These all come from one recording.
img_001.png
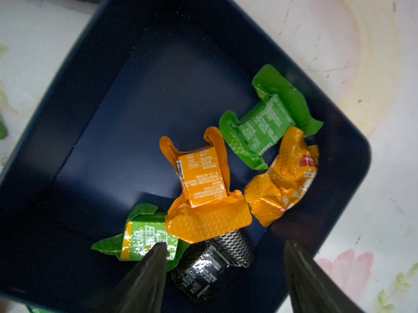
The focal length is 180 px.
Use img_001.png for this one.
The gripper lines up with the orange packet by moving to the right.
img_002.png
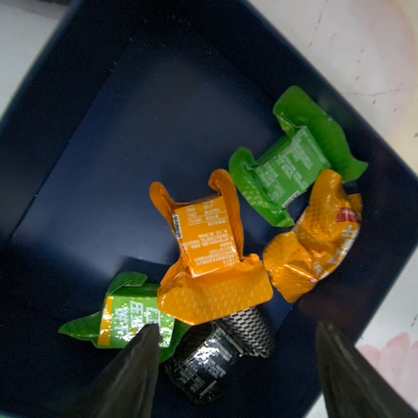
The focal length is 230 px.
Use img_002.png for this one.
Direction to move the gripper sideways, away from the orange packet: left.
